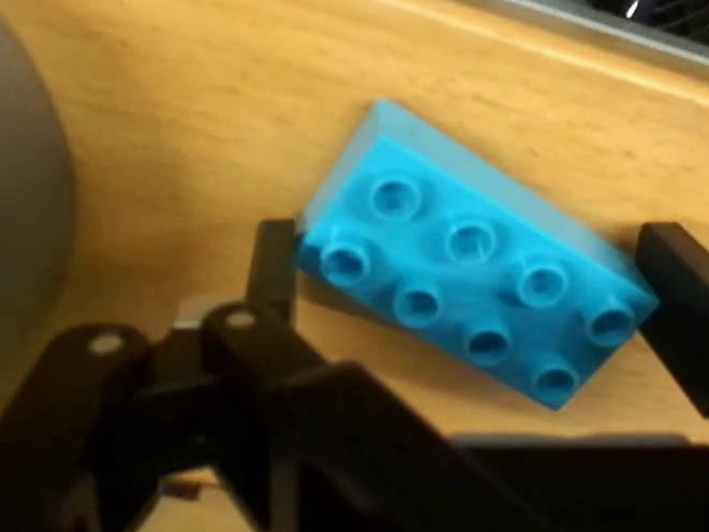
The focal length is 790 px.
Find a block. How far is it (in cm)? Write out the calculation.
Pixel: (466, 266)
Endpoints: (425, 341), (526, 188)
Apparent size = sqrt((526 - 425)^2 + (341 - 188)^2) = 183 px
Real size: about 3.6 cm
Distance from the camera = focal length * real size / apparent size = 790 * 3.6 / 183 = 15.5 cm
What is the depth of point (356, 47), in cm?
15.1
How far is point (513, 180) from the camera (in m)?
0.157
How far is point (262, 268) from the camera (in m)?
0.139
